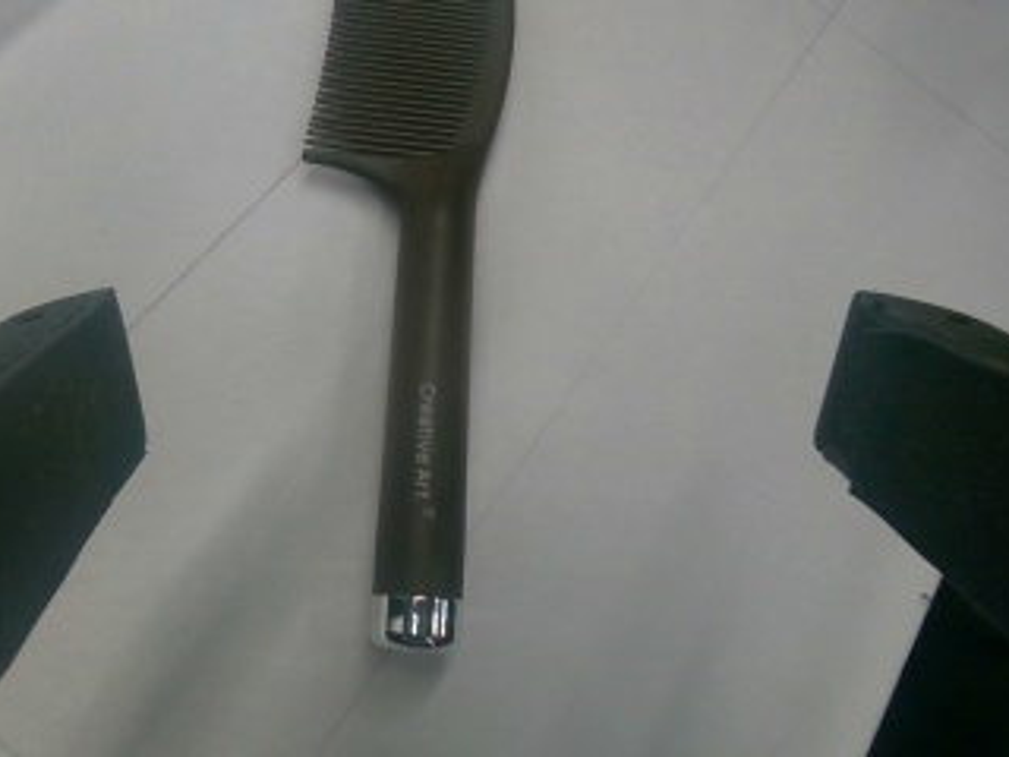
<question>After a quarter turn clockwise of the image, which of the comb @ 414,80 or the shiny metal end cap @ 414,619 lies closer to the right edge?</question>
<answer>the comb</answer>
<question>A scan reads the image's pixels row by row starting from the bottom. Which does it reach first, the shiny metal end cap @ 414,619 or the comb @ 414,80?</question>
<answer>the shiny metal end cap</answer>
